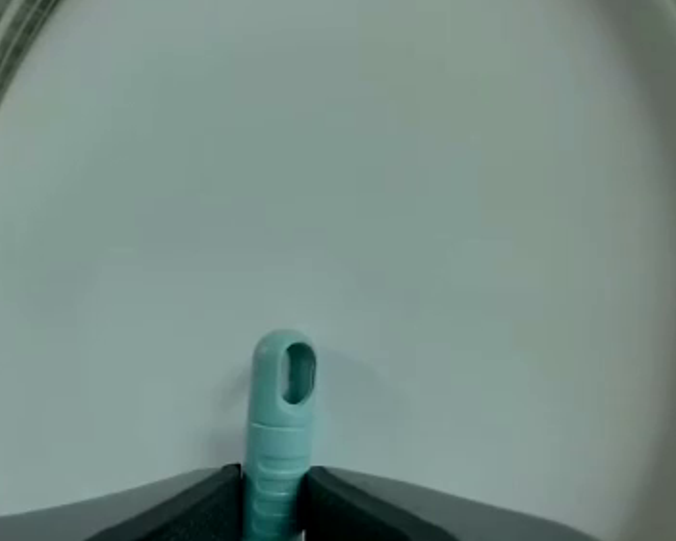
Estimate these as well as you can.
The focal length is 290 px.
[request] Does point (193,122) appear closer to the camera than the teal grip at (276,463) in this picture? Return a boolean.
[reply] False
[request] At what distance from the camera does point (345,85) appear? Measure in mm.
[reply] 116 mm
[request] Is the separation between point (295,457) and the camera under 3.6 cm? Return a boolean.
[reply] False
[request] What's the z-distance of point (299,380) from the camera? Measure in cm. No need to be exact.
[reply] 10 cm
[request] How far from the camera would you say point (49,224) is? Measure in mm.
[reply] 193 mm
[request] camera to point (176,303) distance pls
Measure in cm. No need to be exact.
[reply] 13 cm
